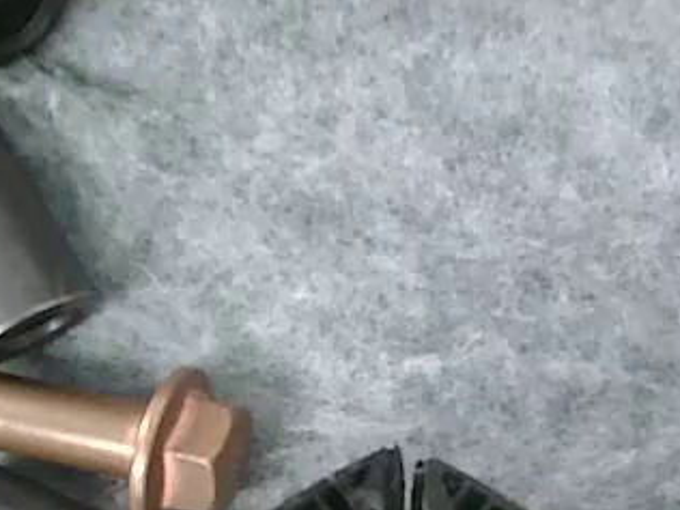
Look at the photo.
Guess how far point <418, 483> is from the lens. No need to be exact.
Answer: 0.12 m.
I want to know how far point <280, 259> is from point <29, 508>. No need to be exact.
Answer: 0.04 m.
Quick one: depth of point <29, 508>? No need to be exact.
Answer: 0.12 m.
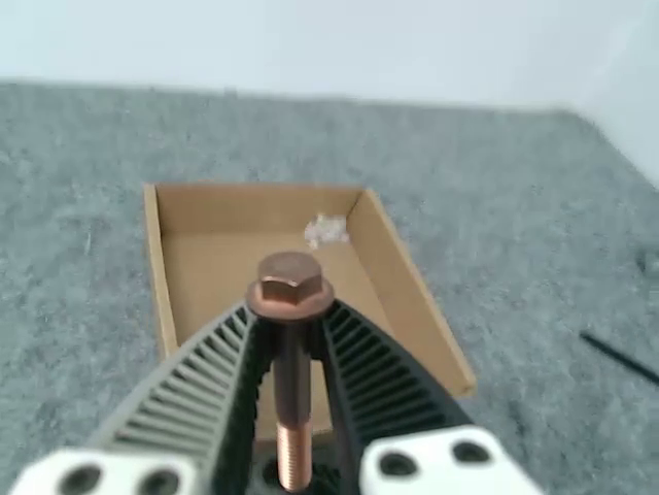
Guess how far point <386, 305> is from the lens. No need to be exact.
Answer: 0.31 m.
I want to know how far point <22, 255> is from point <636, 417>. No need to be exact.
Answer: 0.41 m.
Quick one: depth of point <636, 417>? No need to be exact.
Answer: 0.32 m.
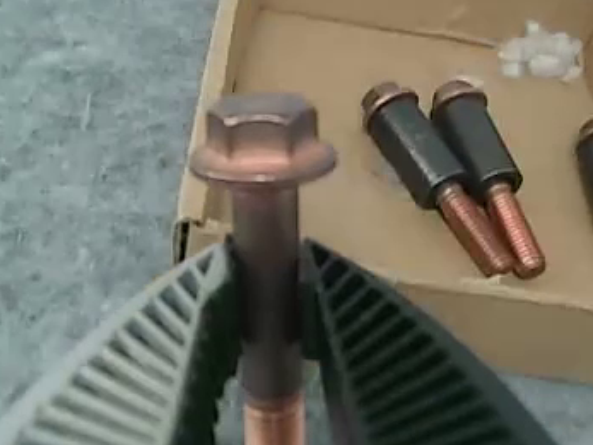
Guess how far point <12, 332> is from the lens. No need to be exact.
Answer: 0.20 m.
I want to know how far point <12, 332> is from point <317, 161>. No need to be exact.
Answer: 0.12 m.
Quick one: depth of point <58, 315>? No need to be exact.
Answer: 0.21 m.
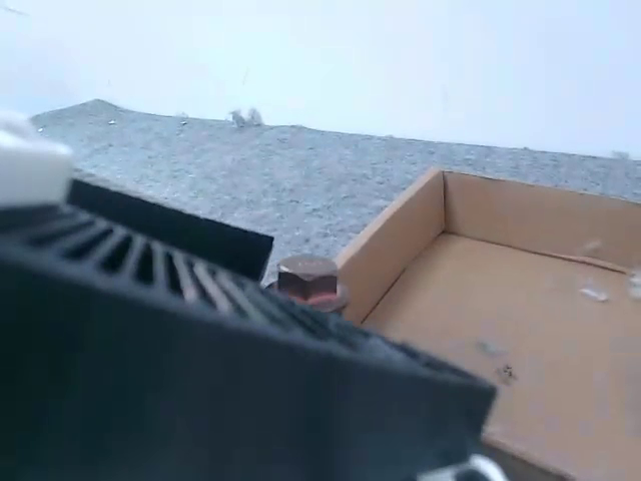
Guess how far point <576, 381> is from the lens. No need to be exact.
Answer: 0.17 m.
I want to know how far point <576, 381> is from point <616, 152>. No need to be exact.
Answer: 0.26 m.
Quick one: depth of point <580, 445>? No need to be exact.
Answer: 0.15 m.
